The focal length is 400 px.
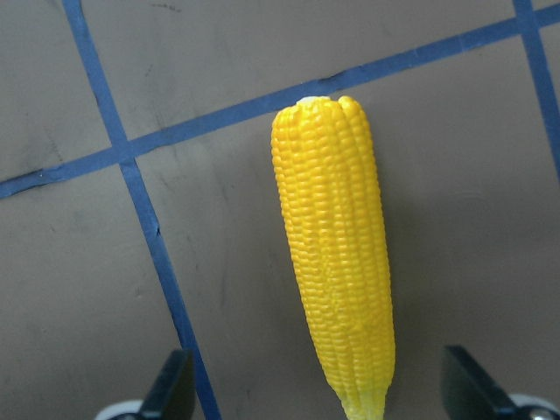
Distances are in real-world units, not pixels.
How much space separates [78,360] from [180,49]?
0.652 ft

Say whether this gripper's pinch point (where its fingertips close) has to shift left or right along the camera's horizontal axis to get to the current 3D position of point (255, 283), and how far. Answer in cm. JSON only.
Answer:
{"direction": "left", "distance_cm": 2.9}

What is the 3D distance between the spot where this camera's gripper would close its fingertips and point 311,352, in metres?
0.088

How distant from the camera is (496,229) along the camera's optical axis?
0.231 m

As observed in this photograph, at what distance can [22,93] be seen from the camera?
238mm

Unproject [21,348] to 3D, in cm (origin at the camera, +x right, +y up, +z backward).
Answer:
(-16.5, -8.8, -25.3)

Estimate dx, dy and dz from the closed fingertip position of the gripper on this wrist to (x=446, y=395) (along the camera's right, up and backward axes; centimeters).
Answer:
(4.5, -0.6, 1.9)

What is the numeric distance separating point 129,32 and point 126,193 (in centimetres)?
9.3

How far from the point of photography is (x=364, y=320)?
0.646 ft

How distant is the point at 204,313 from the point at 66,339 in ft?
0.292

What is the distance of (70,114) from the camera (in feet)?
0.780

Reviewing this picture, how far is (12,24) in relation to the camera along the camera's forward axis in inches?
9.23

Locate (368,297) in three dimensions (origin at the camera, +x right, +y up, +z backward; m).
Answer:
(0.041, -0.043, -0.197)

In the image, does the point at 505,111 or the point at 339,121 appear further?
the point at 505,111

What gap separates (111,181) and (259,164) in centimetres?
8.9

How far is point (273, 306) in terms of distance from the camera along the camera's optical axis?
0.242 m

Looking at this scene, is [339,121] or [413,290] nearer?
[339,121]

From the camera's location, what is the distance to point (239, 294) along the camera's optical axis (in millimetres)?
242

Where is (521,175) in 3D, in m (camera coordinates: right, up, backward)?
(0.133, 0.019, -0.227)

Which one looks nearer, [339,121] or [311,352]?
[339,121]

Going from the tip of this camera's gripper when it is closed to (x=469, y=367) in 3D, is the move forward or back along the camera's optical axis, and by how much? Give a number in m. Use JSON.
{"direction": "back", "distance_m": 0.034}

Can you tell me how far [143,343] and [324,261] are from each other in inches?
5.19

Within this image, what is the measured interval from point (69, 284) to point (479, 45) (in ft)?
0.905

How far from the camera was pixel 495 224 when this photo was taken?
23.0 centimetres

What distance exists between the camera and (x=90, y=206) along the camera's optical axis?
0.242 meters
